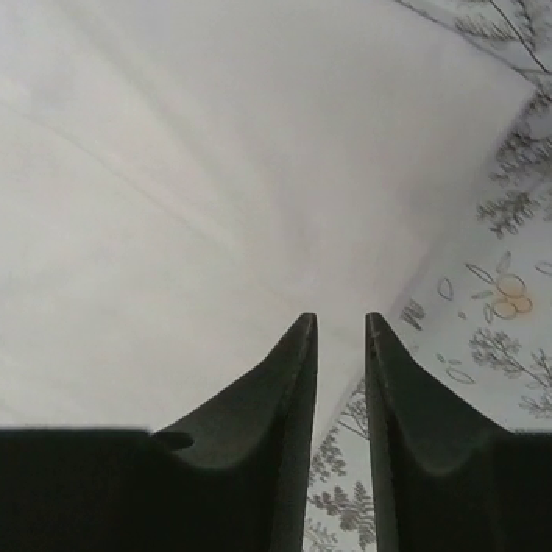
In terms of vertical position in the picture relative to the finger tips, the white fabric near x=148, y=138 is further up.
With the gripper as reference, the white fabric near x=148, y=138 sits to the left.
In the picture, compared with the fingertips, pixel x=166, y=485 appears lower.
